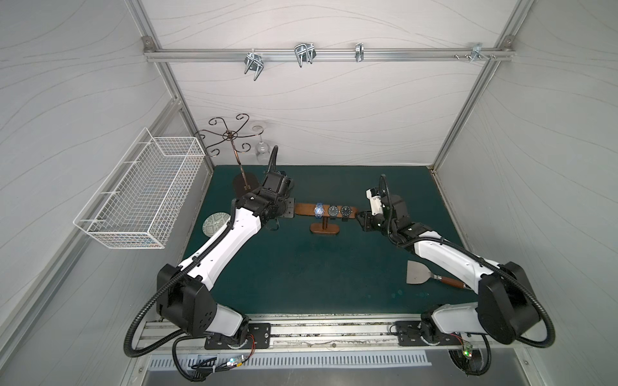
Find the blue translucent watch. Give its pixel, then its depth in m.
(319, 210), 0.870 m
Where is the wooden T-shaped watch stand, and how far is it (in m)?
(300, 208), 0.892 m
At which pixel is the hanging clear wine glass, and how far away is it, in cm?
(263, 150), 99.2 cm
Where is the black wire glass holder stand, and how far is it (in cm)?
(246, 184), 111.3 cm
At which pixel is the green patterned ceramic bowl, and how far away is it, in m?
(213, 222), 0.992 m
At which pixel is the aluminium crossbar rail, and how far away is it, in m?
(159, 48), 0.811 m
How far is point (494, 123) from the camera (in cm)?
87.9
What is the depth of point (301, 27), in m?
0.78
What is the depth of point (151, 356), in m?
0.71
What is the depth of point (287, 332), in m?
0.76
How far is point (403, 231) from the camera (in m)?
0.64
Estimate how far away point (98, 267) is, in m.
0.61
